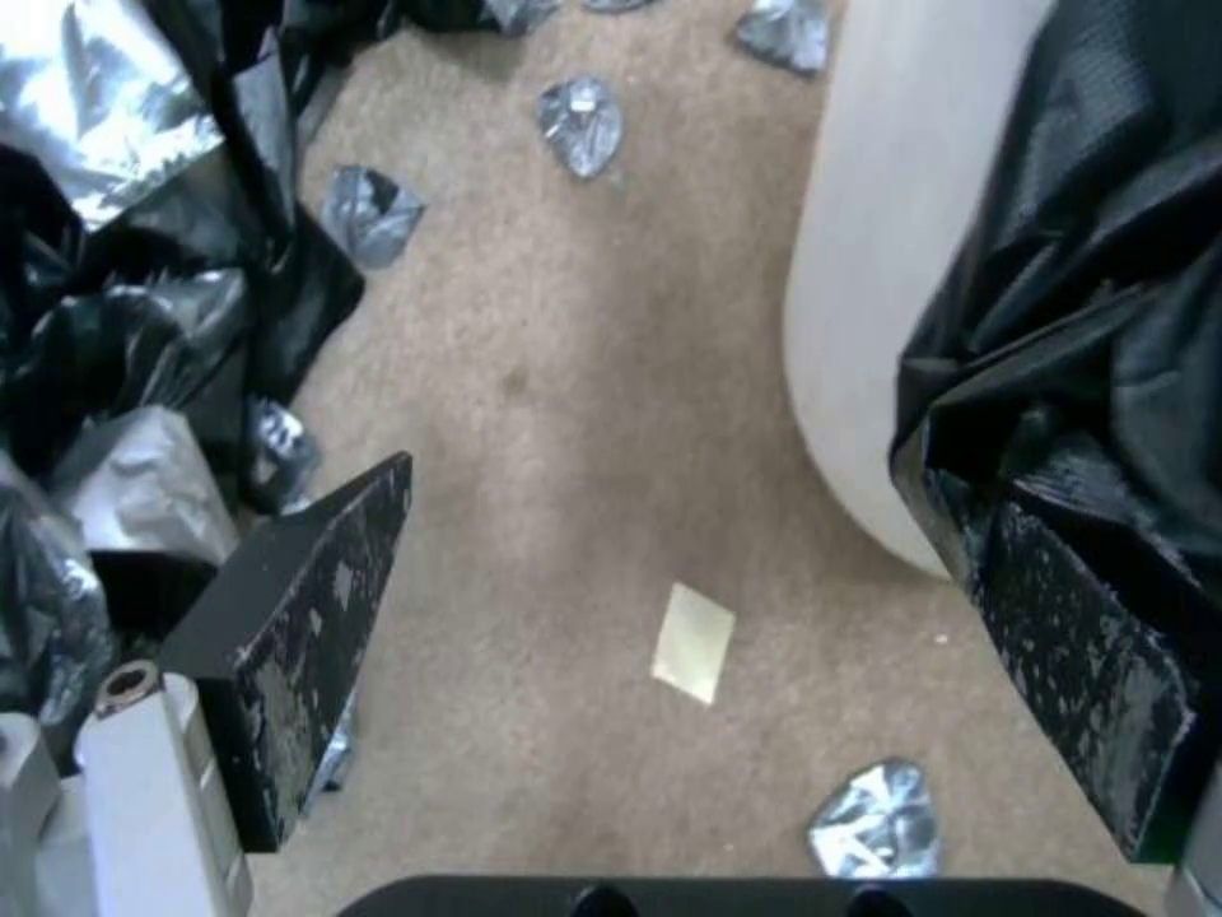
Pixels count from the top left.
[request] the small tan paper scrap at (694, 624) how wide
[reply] Around 3.7cm, I'd say.
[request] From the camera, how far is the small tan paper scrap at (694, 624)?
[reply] Approximately 34.2cm.
